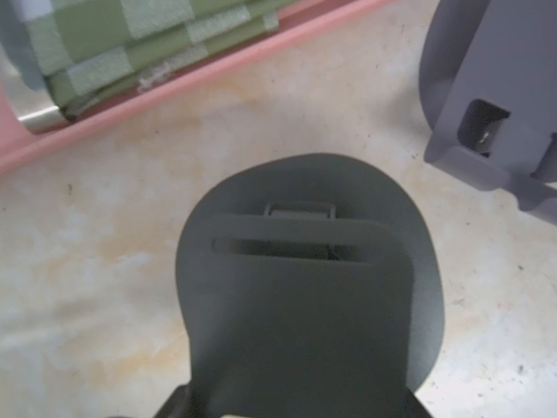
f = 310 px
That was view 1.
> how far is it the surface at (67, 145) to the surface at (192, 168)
The distance separating the surface at (67, 145) and the surface at (192, 168) is roughly 5.7 centimetres.
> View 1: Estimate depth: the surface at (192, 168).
The z-distance from the camera to the surface at (192, 168) is 13.2 centimetres.
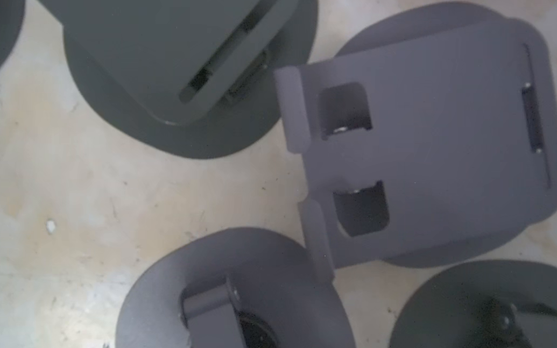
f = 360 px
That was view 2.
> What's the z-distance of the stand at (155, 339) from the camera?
The stand at (155, 339) is at a depth of 12.9 centimetres.
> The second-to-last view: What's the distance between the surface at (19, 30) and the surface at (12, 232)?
The 3D distance between the surface at (19, 30) and the surface at (12, 232) comes to 8.0 centimetres.
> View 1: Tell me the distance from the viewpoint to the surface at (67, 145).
In camera coordinates, the surface at (67, 145) has a depth of 13.8 centimetres.
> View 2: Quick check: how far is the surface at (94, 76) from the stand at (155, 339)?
Taking depth into account, the surface at (94, 76) and the stand at (155, 339) are 9.1 centimetres apart.
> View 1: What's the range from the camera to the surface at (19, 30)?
The depth of the surface at (19, 30) is 11.5 centimetres.
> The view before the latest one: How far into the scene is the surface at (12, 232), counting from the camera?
The camera depth at the surface at (12, 232) is 14.3 centimetres.
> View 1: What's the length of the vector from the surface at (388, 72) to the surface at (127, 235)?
In the real scene, the surface at (388, 72) and the surface at (127, 235) are separated by 12.5 centimetres, point to point.
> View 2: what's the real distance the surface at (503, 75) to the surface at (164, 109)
From the surface at (503, 75) to the surface at (164, 109) it is 10.4 centimetres.
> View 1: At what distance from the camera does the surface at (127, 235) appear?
The surface at (127, 235) lies at roughly 13.7 centimetres from the camera.
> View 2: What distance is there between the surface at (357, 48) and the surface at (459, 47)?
Taking depth into account, the surface at (357, 48) and the surface at (459, 47) are 3.1 centimetres apart.
